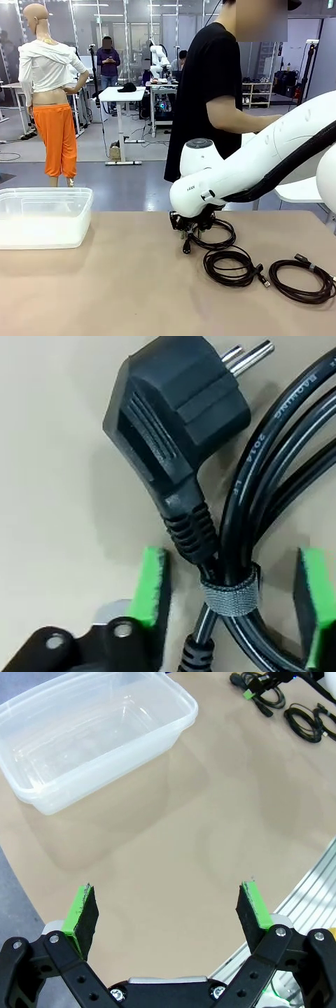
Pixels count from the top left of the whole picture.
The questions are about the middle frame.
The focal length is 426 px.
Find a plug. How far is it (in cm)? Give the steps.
Pixel: (176, 415)
Endpoints: (139, 478), (249, 409)
Apparent span = √((249 - 139)² + (478 - 409)²) = 130 px
Physical span ≈ 3.5 cm
Depth = focal length · physical span / apparent span = 426 · 3.5 / 130 = 11.5 cm
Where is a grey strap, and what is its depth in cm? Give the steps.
Pixel: (228, 598)
Endpoints: (205, 602), (258, 590)
Apparent span = √((258 - 205)² + (602 - 590)²) = 54 px
Physical span ≈ 1.8 cm
Depth = focal length · physical span / apparent span = 426 · 1.8 / 54 = 14.2 cm
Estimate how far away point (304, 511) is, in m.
0.148
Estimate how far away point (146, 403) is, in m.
0.107
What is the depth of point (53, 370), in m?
0.136
